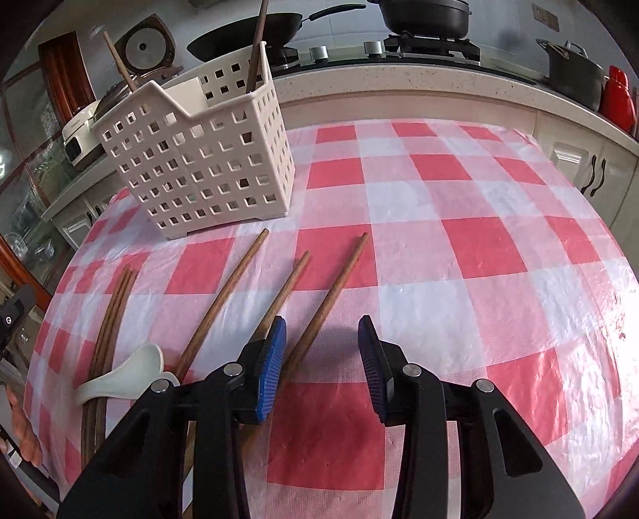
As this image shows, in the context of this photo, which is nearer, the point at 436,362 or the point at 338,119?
the point at 436,362

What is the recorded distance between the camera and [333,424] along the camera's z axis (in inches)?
4.01

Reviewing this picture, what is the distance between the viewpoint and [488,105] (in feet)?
0.911

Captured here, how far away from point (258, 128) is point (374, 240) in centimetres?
11.3

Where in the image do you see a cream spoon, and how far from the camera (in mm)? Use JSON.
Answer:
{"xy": [124, 377], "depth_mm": 124}

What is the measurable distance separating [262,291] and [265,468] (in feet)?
0.364

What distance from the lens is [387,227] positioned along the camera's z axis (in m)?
0.180

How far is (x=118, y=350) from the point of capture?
147mm

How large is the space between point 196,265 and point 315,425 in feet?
0.516

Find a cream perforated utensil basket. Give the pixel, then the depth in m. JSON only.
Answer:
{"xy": [204, 156], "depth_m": 0.158}

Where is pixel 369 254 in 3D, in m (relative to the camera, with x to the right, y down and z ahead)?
(0.033, -0.007, 0.167)

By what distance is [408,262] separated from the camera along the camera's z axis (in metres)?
0.157

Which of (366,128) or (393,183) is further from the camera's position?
(366,128)

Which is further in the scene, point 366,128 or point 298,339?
point 366,128

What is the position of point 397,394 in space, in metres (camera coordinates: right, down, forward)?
(0.025, 0.044, 0.071)

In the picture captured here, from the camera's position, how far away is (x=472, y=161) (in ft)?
0.742

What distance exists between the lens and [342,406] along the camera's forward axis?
10.7 cm

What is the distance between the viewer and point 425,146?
0.259 meters

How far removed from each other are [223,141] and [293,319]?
0.431 ft
